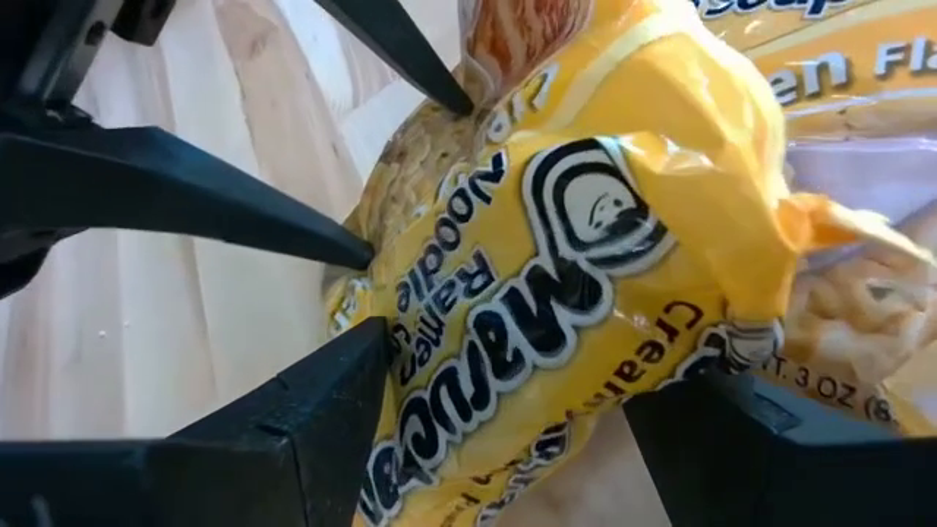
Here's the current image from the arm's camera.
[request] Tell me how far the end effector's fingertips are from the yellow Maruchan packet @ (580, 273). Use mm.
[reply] ~43 mm
